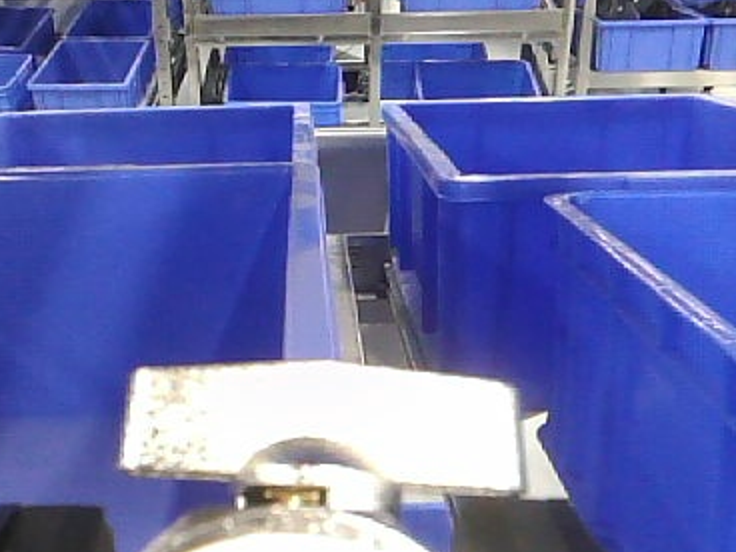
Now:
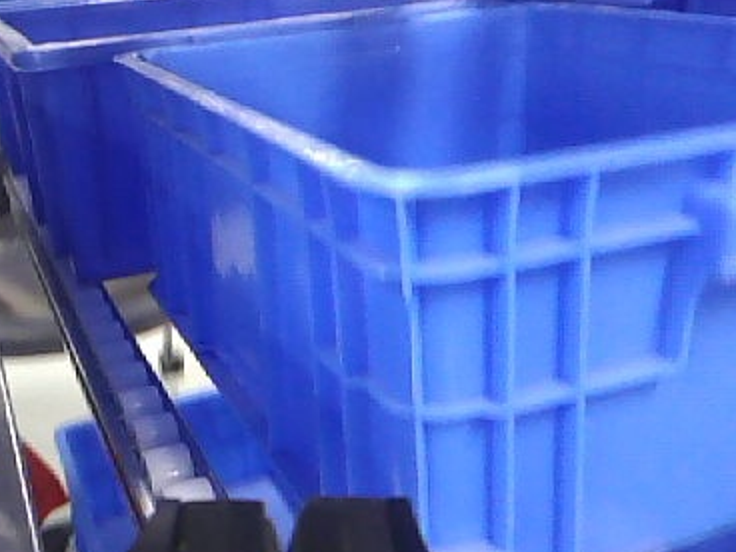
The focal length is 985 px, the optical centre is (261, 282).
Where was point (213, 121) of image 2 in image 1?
[677, 322]
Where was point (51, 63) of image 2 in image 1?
[476, 194]
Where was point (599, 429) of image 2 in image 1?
out of view
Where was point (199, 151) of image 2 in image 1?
[648, 343]
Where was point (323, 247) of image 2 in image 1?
out of view
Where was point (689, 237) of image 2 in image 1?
out of view
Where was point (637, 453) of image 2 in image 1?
out of view
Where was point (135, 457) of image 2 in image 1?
out of view
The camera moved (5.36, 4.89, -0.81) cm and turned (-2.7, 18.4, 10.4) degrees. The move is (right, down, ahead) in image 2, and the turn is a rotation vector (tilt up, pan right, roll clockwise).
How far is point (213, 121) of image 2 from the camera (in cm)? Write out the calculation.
Match in image 1: (677, 322)
Lens distortion: small
Corrected for the turn = (677, 322) rotated by (2.7, -18.4, -10.4) degrees = (336, 232)
Shift in x = 336 - 213 = 123 px
Pixels from centre = 336 - 261 = 75 px
Depth = (focal length · move right - pixels from centre · move ahead) / shift = (985 · 5.36 - 75 · (-0.81)) / 123 = (5279.6 - (-60.75)) / 123 = 5340.35 / 123 = 43.4 cm
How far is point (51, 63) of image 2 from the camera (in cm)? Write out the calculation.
Match in image 1: (476, 194)
Lens distortion: small
Corrected for the turn = (476, 194) rotated by (2.7, -18.4, -10.4) degrees = (134, 140)
Shift in x = 134 - 51 = 83 px
Pixels from centre = 134 - 261 = -127 px
Depth = (focal length · move right - pixels from centre · move ahead) / shift = (985 · 5.36 - (-127) · (-0.81)) / 83 = (5279.6 - 102.87) / 83 = 5176.73 / 83 = 62.4 cm
